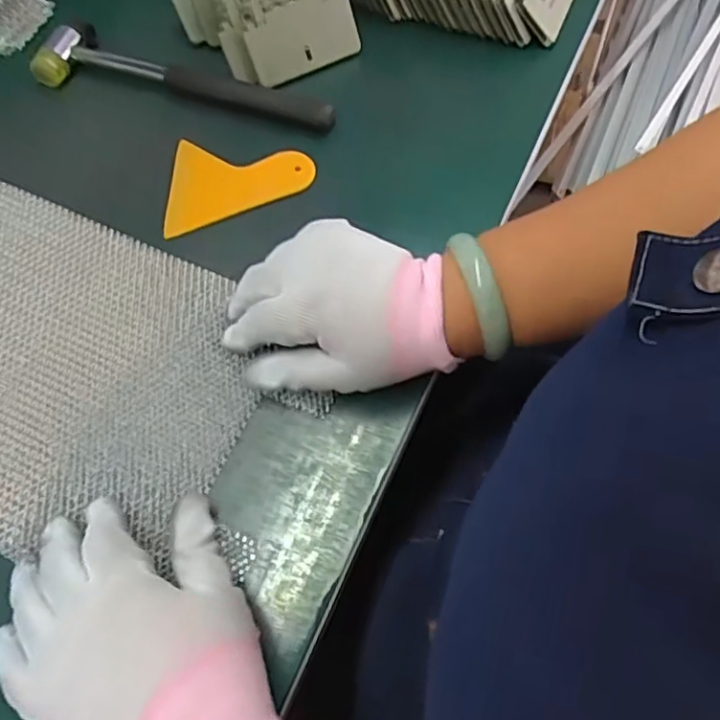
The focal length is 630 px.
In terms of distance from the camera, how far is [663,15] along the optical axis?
678mm

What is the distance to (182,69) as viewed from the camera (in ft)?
1.581

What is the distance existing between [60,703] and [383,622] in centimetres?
18.7

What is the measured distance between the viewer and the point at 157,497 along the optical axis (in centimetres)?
35.2

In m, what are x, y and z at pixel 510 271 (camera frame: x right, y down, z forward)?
(0.078, -0.046, 0.326)

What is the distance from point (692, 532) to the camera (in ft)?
0.506

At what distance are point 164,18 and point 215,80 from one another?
0.102 metres

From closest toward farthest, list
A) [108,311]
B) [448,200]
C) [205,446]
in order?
[205,446] → [108,311] → [448,200]

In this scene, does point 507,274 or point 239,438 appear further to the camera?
point 239,438

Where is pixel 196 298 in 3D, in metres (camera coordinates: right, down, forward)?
(-0.104, -0.039, 0.404)

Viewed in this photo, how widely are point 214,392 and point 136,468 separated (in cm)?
6.2

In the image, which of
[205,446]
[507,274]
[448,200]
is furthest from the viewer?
[448,200]

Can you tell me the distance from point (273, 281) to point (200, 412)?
9.0 cm

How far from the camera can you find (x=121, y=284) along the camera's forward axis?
0.407 metres

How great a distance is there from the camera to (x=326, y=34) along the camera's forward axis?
0.480 meters

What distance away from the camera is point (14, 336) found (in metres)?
0.393

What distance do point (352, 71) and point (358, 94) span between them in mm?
18

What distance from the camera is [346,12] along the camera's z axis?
1.559 ft

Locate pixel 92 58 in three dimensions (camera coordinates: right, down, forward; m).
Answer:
(-0.207, -0.233, 0.490)

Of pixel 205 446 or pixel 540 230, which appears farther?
pixel 205 446

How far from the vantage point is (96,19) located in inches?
20.77

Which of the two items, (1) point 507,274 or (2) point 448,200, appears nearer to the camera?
(1) point 507,274

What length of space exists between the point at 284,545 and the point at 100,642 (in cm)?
10.0
